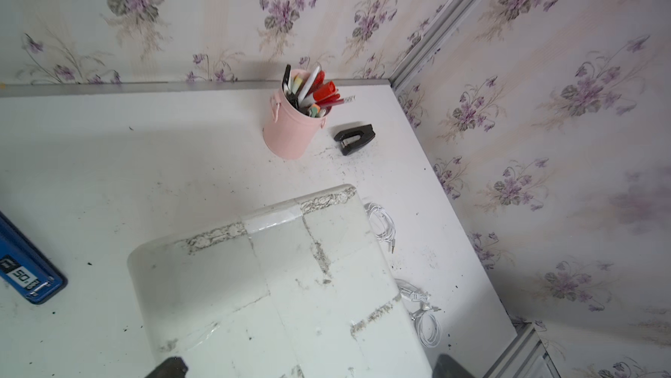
If the blue stapler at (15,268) and the pink cup were lined up directly in front of the lens without changing how far each is from it, which would be at least partly hidden, the blue stapler or the pink cup? The pink cup
If the aim is to nudge the blue stapler so it ends up further from the pink cup, should the gripper contact the blue stapler on its left or right side from the camera's perspective? Right
If the gripper's shell got scuffed by the blue stapler, which side, left or right in the camera's view, would the scuff least likely be on? Right
If depth keying removed only the more distant of the pink cup and the blue stapler, would the blue stapler stay in the picture? Yes
